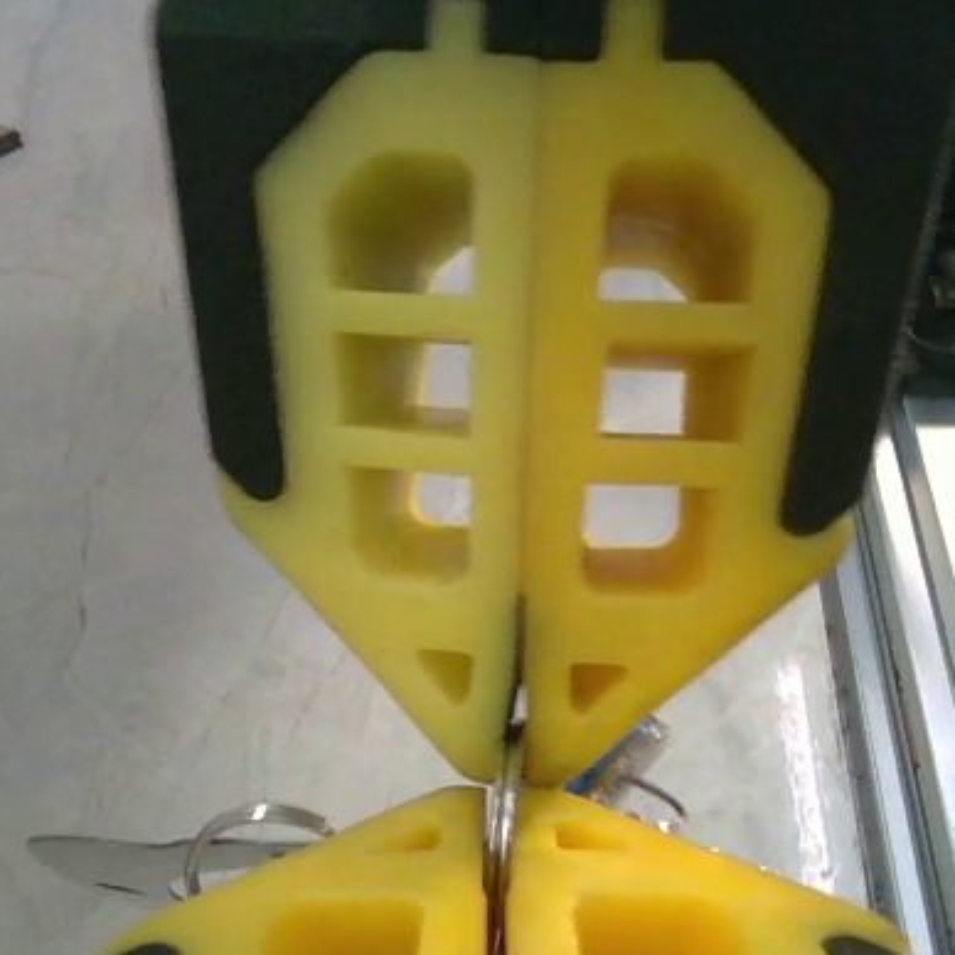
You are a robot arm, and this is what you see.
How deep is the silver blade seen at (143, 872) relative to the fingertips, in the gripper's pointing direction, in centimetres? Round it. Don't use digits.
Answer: twelve centimetres
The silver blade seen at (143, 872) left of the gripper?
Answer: yes
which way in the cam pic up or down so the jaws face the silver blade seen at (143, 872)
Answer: down
